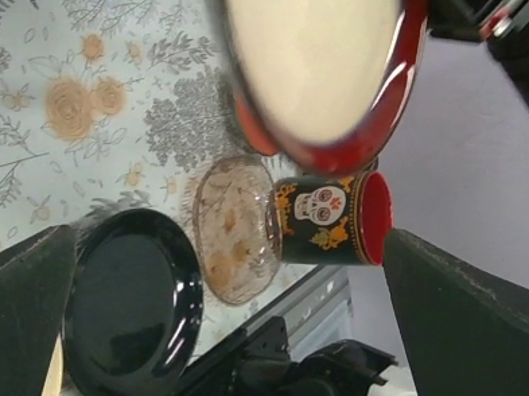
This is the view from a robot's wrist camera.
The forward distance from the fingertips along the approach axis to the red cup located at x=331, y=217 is 24 centimeters.
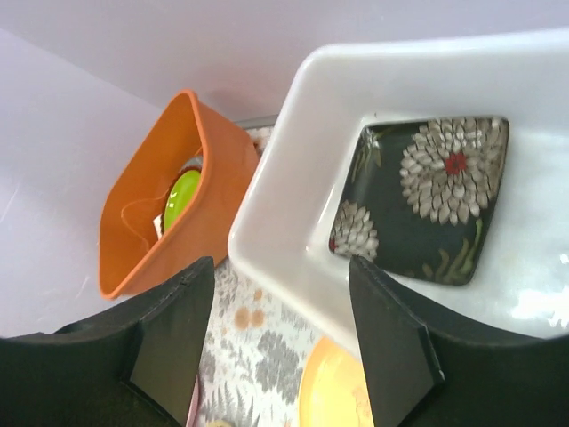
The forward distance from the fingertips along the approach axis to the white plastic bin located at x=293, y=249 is 22 centimeters.
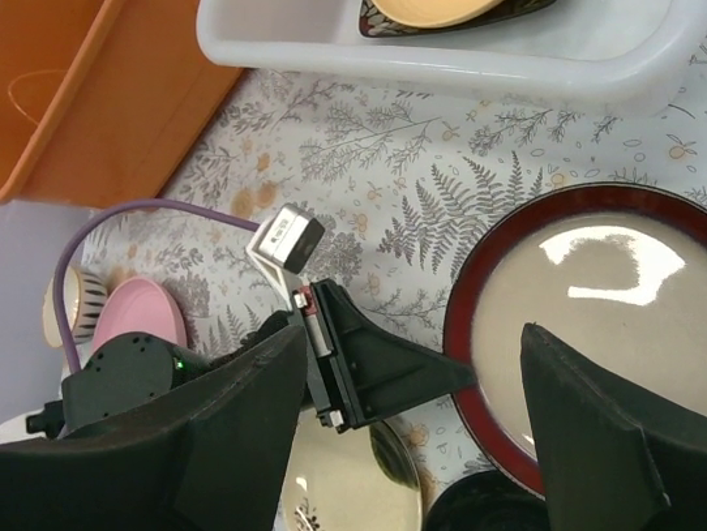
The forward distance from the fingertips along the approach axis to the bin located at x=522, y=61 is 16 centimeters.
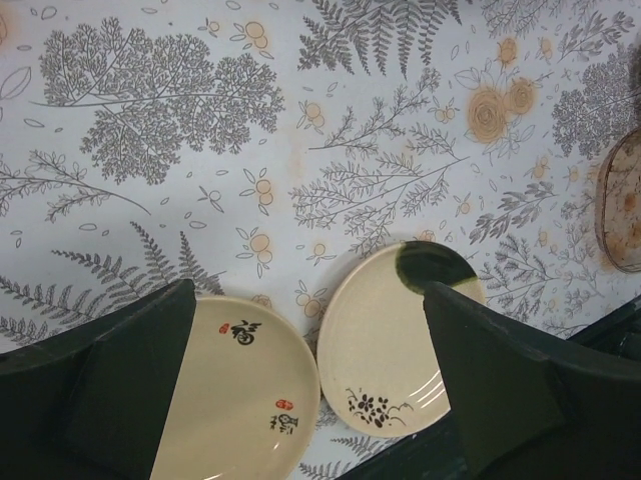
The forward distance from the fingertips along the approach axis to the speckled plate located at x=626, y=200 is 21 centimeters.
